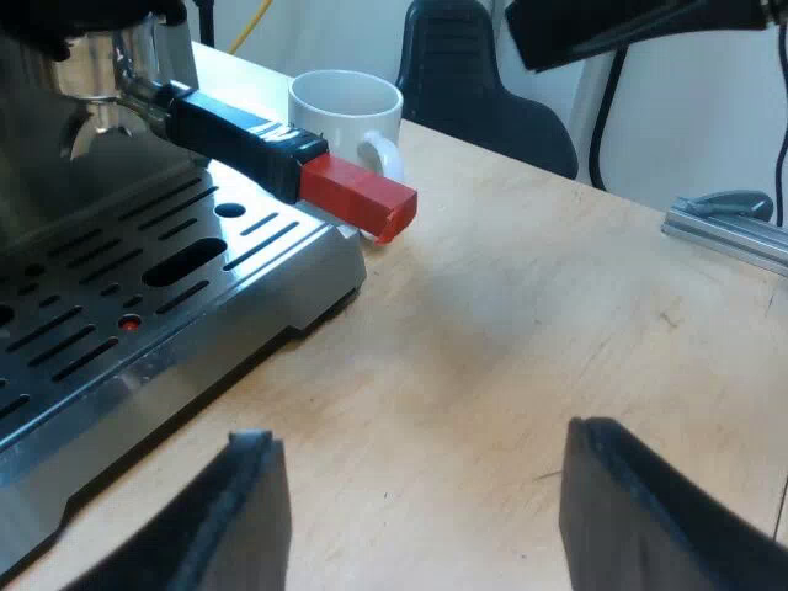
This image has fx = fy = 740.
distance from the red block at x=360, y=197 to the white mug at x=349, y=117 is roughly 8.8 inches
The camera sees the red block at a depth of 11.5 inches.
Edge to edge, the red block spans 0.9 inches.
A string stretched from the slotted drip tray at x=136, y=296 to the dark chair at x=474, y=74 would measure 34.7 inches.
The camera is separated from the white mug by 19.6 inches.
